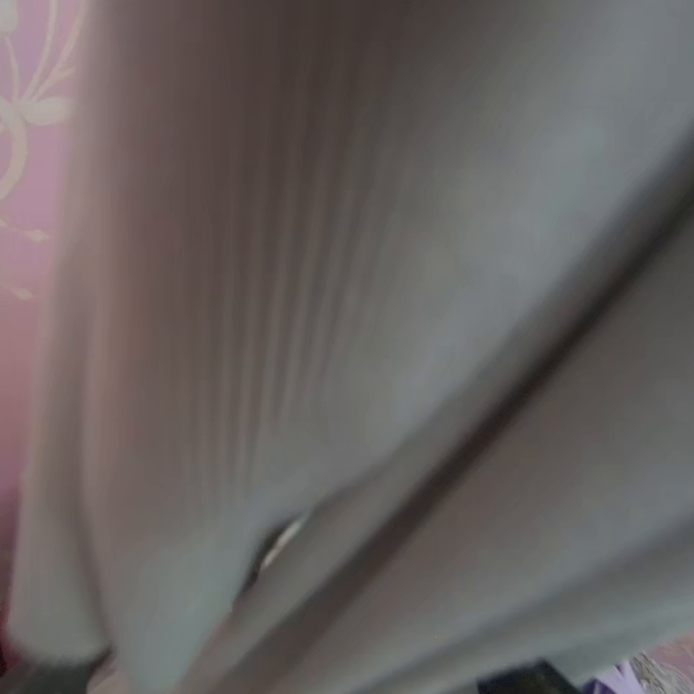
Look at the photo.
[request] Panning which way, right or left, would carry the lilac cloth @ (613, 691) out of view before it ever reaches the centre?
1. right
2. left
[reply] 2. left
[request] If the image were rotated a full 360 degrees, which side would the lilac cloth @ (613, 691) be on, left or right?
1. left
2. right
[reply] 2. right
